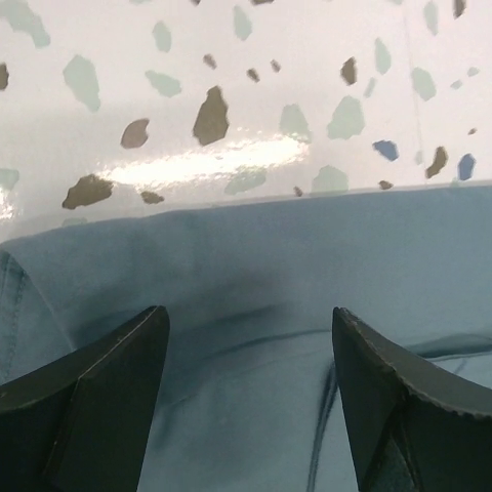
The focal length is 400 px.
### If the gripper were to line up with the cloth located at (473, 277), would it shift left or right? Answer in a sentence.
I'm going with right.

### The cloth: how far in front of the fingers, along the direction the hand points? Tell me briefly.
About 56 mm, forward only.

